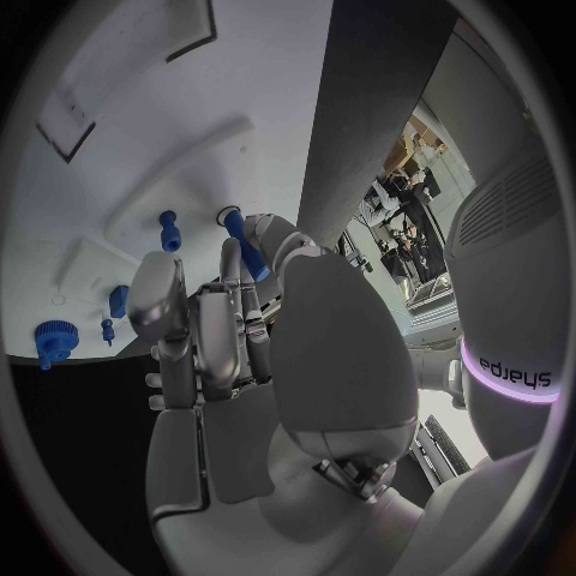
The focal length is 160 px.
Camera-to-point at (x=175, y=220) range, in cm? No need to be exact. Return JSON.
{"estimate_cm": 10}
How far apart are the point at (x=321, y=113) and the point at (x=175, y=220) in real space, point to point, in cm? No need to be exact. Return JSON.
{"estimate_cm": 13}
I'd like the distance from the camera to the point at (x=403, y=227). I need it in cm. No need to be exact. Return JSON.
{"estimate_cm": 209}
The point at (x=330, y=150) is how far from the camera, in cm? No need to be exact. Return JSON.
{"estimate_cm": 14}
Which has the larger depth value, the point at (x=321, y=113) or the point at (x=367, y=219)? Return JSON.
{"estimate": "point at (x=367, y=219)"}
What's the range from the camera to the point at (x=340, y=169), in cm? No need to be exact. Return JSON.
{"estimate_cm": 18}
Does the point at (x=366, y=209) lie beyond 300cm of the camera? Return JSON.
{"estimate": false}
